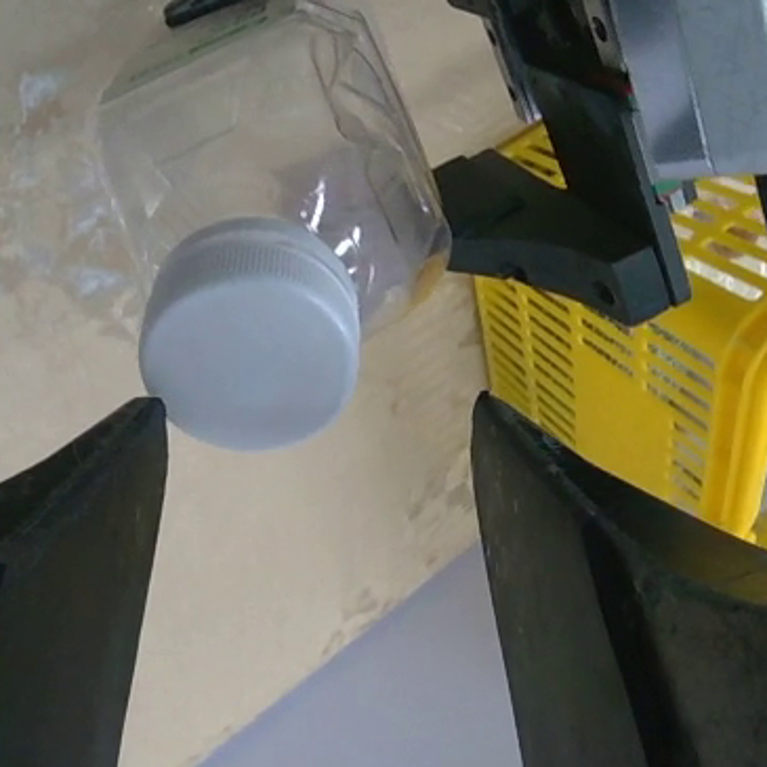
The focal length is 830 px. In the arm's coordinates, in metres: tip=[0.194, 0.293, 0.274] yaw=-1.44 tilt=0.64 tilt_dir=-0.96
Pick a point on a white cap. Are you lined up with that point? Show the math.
White cap: pixel (249, 345)
Where the gripper would land if it went straight down: (297, 396)
Offset right in the image ≈ -0.008 m
Offset up in the image ≈ 0.011 m
Image right, in the arm's axes = (cos(yaw), sin(yaw)) = (cos(-1.44), sin(-1.44)) = (0.130, -0.991)
Image up, in the arm's axes = (-sin(yaw), cos(yaw)) = (0.991, 0.130)
Move = offset right × image right + offset up × image up = -0.008 × (0.130, -0.991) + 0.011 × (0.991, 0.130) = (0.010, 0.009) m
Goal = tip + move = (0.194, 0.293) + (0.010, 0.009) = (0.204, 0.302) m
Distance to move = √(0.010² + 0.009²) = 0.013 m
Lined up (within 0.02 m)? 0.013 < 0.02, so yes
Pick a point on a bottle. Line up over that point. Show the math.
Bottle: pixel (267, 171)
Where the gripper would land if it went straight down: (297, 396)
Offset right in the image ≈ 0.024 m, after correcting for the viewing angle (in raw pixels, the point is left of the landing spot)
Offset up in the image ≈ 0.020 m
Image right, in the arm's axes = (cos(yaw), sin(yaw)) = (cos(-1.44), sin(-1.44)) = (0.130, -0.991)
Image up, in the arm's axes = (-sin(yaw), cos(yaw)) = (0.991, 0.130)
Move = offset right × image right + offset up × image up = 0.024 × (0.130, -0.991) + 0.020 × (0.991, 0.130) = (0.023, -0.021) m
Goal = tip + move = (0.194, 0.293) + (0.023, -0.021) = (0.217, 0.272) m
Distance to move = √(0.023² + (-0.021)²) = 0.031 m
Lined up already (within 0.02 m)? 0.031 ≥ 0.02, so no
